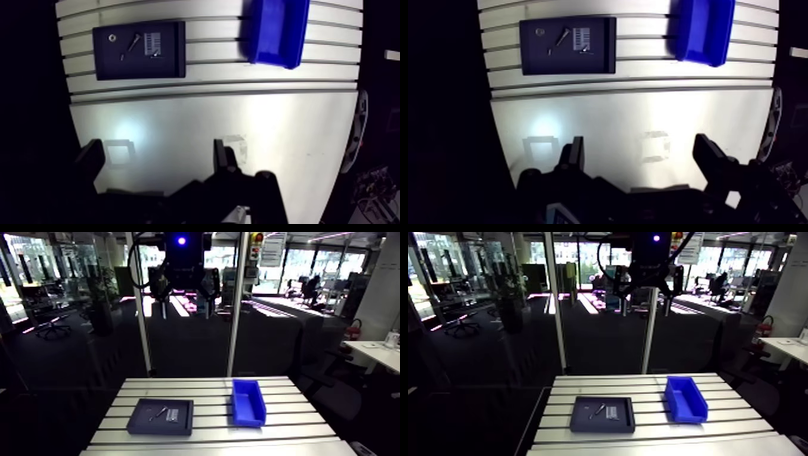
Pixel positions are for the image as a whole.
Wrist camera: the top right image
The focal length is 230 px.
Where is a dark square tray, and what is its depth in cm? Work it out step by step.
Position in the image: (598, 59)
Opposite edges: (567, 16), (568, 74)
Size in pixels = √((568 - 567)² + (74 - 16)²) = 58 px
True size ≈ 12.9 cm
Depth = focal length · true size / size in pixels = 230 · 12.9 / 58 = 51.2 cm
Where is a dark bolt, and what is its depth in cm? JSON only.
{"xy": [562, 38], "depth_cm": 47.4}
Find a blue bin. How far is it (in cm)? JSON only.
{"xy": [702, 28], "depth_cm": 47.7}
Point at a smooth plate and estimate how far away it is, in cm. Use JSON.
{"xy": [634, 113], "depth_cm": 55.8}
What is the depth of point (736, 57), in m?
0.507
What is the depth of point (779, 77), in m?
1.496
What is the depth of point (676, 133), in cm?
58.2
